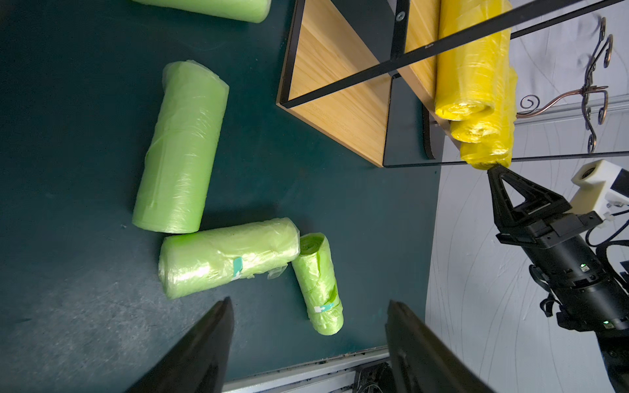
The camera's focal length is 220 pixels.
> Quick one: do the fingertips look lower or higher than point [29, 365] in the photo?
Higher.
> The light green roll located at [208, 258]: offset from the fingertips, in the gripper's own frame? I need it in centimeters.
Left 9.2 centimetres, down 5.3 centimetres, forward 8.9 centimetres.
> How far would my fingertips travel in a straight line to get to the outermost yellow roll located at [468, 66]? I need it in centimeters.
22.4 centimetres.
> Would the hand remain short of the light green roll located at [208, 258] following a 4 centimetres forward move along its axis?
Yes.
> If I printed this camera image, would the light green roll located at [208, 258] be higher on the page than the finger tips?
Yes.
